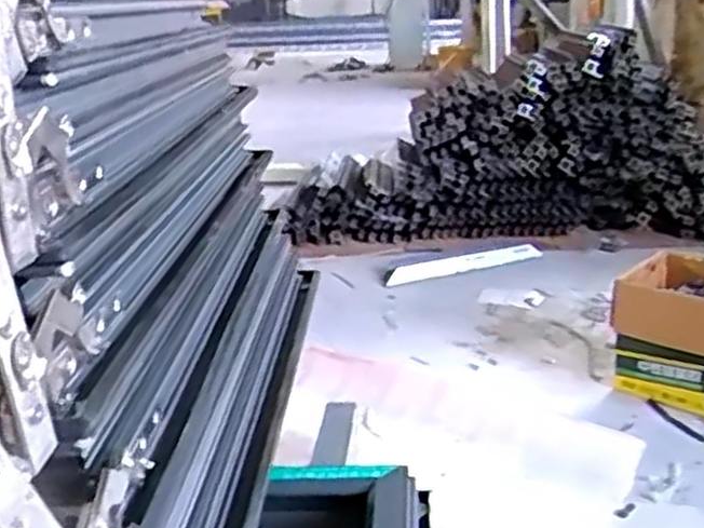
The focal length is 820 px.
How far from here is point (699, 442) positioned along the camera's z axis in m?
1.42

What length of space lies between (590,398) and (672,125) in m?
1.15

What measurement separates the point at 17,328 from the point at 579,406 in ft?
4.79

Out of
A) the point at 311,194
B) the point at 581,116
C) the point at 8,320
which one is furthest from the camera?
the point at 311,194

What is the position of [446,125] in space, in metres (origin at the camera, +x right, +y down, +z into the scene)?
(0.285, -0.417, 2.467)

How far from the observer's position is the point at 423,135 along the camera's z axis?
98.27 inches

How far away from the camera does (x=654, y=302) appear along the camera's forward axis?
150.9 cm

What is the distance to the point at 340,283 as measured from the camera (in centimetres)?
228.9

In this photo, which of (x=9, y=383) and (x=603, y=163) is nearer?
(x=9, y=383)

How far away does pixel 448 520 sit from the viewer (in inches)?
50.54

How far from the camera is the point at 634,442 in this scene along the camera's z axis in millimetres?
1413

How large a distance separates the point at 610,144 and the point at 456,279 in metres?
0.67

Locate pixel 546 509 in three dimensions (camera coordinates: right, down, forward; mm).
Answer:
(308, 388, 1290)

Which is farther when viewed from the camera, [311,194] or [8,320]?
[311,194]

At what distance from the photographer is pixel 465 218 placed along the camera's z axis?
2.59 meters

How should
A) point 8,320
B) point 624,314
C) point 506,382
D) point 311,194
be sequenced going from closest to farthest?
point 8,320, point 624,314, point 506,382, point 311,194

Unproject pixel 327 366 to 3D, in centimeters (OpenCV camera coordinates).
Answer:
(-5.0, 21.2, 170.2)

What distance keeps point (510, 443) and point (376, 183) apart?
1.31 meters

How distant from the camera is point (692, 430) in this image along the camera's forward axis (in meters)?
1.48

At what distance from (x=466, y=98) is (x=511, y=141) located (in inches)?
7.60

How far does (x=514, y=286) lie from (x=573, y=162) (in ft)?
1.80

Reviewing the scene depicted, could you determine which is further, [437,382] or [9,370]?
[437,382]

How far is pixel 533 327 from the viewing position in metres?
1.98
